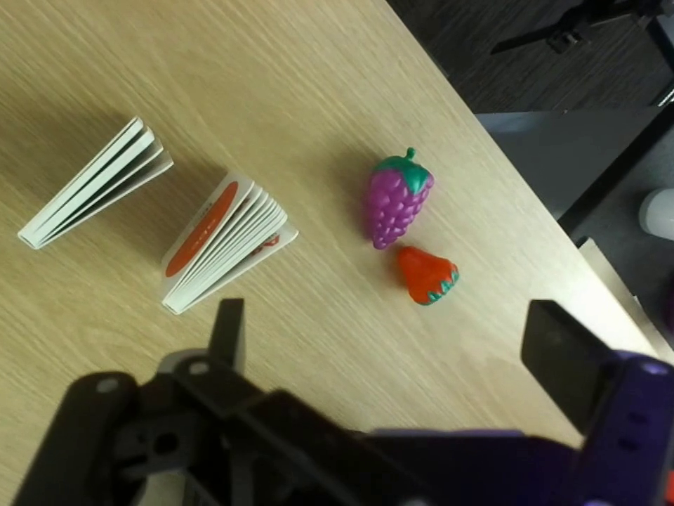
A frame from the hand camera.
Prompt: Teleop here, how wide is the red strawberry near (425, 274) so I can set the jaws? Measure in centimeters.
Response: 5.2 cm.

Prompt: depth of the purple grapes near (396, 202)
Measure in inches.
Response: 15.4 in.

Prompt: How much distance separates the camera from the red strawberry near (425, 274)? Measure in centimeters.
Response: 42.9 cm.

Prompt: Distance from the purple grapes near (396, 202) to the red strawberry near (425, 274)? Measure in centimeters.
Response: 7.4 cm.

